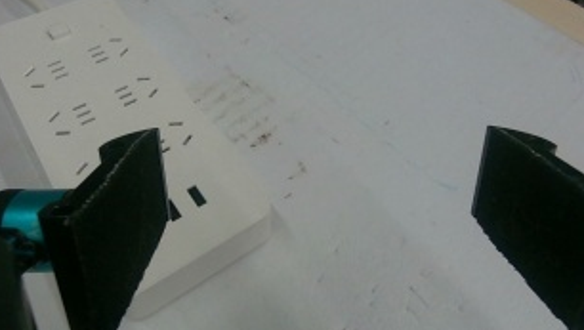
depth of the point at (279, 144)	26.4 centimetres
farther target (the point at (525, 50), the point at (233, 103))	the point at (525, 50)
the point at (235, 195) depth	20.6 centimetres
